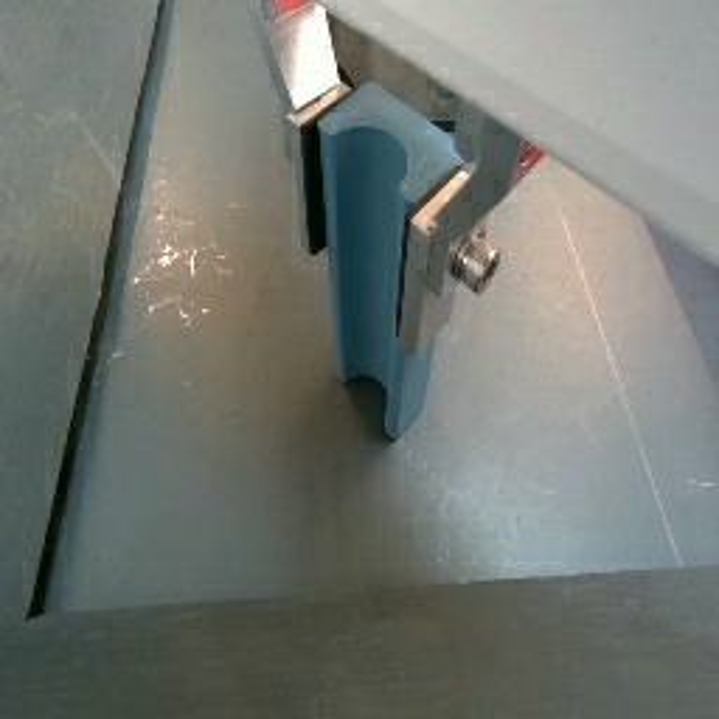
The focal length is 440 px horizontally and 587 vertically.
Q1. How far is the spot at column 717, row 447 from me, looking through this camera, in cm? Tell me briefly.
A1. The depth is 20 centimetres.

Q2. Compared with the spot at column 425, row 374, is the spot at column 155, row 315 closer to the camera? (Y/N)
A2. N

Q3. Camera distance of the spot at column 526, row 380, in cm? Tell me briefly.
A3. 21 centimetres or so.

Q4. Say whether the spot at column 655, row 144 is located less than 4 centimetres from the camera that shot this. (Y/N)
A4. N

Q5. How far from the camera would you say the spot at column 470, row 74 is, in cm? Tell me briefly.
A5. 7 centimetres, roughly.

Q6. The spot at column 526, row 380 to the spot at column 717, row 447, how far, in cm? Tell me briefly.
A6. The distance is about 9 centimetres.

